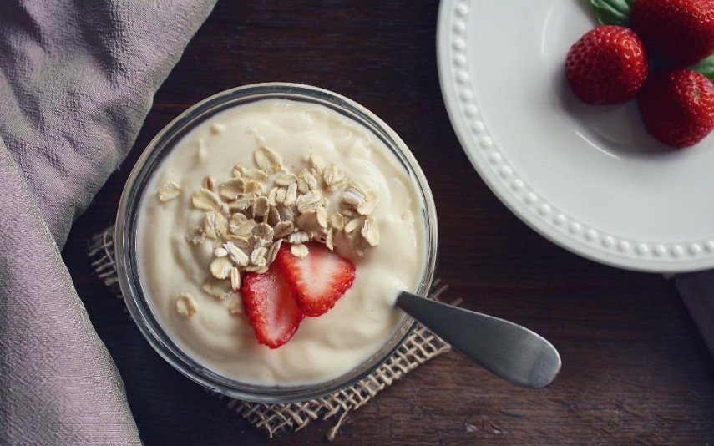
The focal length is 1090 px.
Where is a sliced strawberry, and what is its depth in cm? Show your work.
Location: (270, 307)
Opposite edges: (260, 274), (282, 344)
Span in pixels = sqrt((282 - 260)^2 + (344 - 274)^2) = 73 px
Physical span: about 2.7 cm
Depth = focal length * physical span / span in pixels = 1090 * 2.7 / 73 = 40.3 cm
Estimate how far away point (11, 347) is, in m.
0.407
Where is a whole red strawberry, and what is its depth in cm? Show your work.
Location: (607, 65)
Opposite edges: (571, 87), (641, 43)
Span in pixels = sqrt((641 - 571)^2 + (87 - 43)^2) = 83 px
Physical span: about 3.4 cm
Depth = focal length * physical span / span in pixels = 1090 * 3.4 / 83 = 44.7 cm
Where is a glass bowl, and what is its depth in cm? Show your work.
Location: (129, 238)
Opposite edges: (179, 371), (337, 95)
Span in pixels = sqrt((337 - 179)^2 + (371 - 95)^2) = 318 px
Physical span: about 12.5 cm
Depth = focal length * physical span / span in pixels = 1090 * 12.5 / 318 = 42.8 cm
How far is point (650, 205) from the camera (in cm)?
45.7
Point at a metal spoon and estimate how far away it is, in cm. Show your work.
Location: (488, 341)
Opposite edges: (397, 297), (557, 374)
Span in pixels = sqrt((557 - 397)^2 + (374 - 297)^2) = 178 px
Physical span: about 6.2 cm
Depth = focal length * physical span / span in pixels = 1090 * 6.2 / 178 = 38.0 cm
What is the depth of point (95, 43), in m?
0.438
